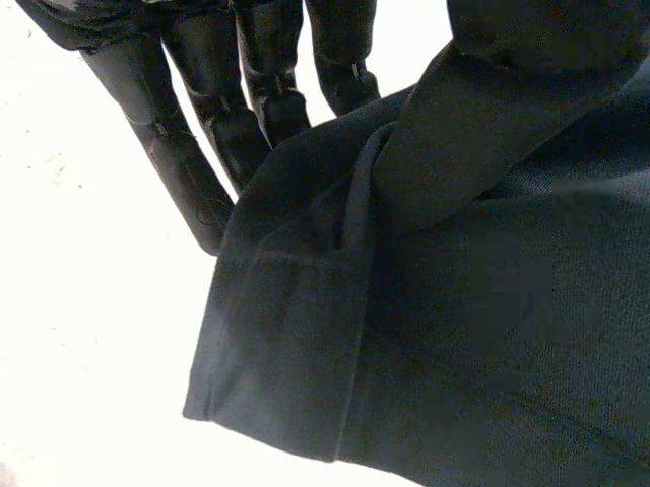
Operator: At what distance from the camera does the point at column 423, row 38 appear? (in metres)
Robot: In this image, the depth of the point at column 423, row 38 is roughly 0.625 m.
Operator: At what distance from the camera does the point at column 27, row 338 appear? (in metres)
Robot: In this image, the depth of the point at column 27, row 338 is roughly 0.486 m.
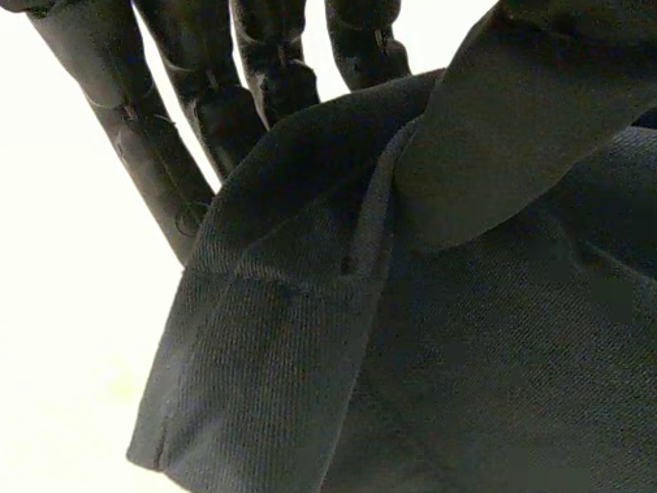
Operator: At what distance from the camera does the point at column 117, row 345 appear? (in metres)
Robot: In this image, the depth of the point at column 117, row 345 is roughly 0.652 m.
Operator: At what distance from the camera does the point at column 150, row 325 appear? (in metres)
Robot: In this image, the depth of the point at column 150, row 325 is roughly 0.671 m.
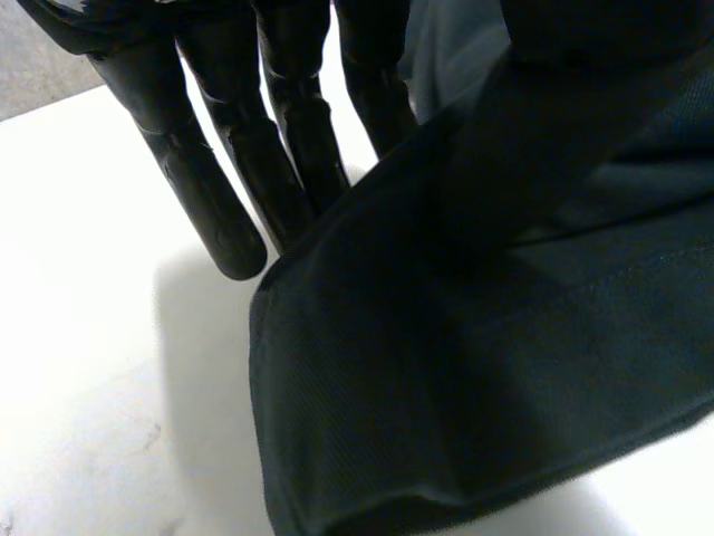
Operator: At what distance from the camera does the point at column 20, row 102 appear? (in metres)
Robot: In this image, the depth of the point at column 20, row 102 is roughly 0.510 m.
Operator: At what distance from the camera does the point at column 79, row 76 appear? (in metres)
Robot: In this image, the depth of the point at column 79, row 76 is roughly 0.521 m.
